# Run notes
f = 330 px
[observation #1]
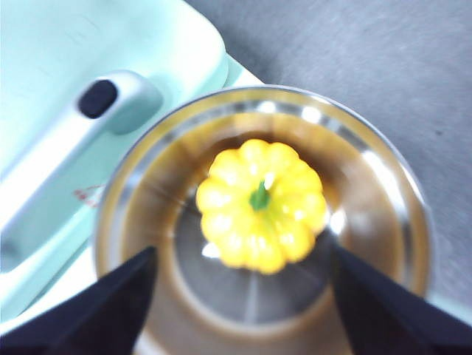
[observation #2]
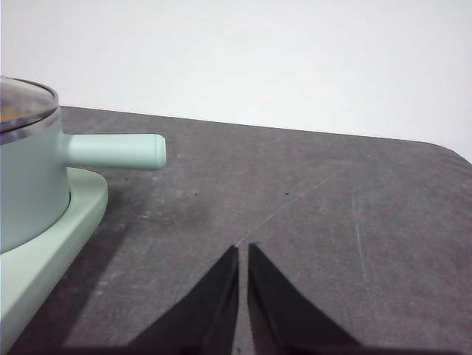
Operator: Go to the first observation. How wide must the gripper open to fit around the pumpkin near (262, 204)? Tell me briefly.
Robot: 7.4 centimetres or so.
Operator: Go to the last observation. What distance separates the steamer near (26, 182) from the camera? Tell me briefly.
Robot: 23.7 centimetres or so.
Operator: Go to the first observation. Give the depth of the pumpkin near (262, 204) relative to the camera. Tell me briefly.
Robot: 18.3 centimetres, roughly.
